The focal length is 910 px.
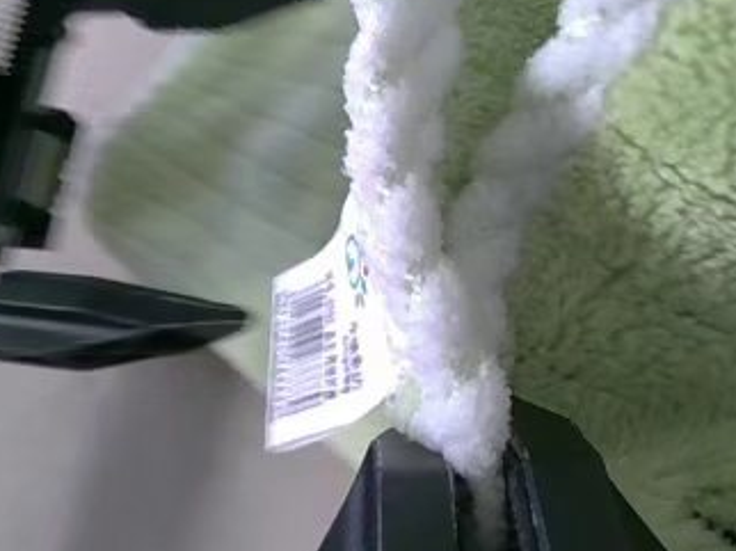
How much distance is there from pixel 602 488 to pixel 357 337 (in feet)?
0.100

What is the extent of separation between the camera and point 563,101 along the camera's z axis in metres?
0.087

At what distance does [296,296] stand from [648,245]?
0.041 meters

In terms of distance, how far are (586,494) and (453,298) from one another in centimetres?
2.0

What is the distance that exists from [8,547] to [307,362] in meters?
0.258

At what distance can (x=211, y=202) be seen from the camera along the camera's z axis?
0.928 ft

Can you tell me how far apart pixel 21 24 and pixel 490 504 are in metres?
0.185

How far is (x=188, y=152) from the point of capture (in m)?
0.301

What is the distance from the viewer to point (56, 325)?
7.11 inches

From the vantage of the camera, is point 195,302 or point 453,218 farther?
point 195,302

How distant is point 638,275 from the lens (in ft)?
0.291

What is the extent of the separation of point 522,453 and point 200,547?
0.186 meters

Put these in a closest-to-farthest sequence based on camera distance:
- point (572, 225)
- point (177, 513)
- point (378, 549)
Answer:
1. point (378, 549)
2. point (572, 225)
3. point (177, 513)

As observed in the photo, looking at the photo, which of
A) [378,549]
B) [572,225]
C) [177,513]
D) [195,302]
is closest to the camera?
[378,549]

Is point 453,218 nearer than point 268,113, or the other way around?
point 453,218

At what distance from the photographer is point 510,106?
8.9 centimetres

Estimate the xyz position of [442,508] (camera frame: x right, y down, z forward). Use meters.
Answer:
(0.006, 0.018, 0.069)

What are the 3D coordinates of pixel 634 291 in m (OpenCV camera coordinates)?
(0.026, 0.002, 0.089)

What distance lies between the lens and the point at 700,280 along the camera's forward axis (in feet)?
0.286

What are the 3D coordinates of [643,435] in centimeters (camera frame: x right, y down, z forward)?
(2.9, 1.7, 9.4)

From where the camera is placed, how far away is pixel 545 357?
3.64 inches

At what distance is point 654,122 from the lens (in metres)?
0.085
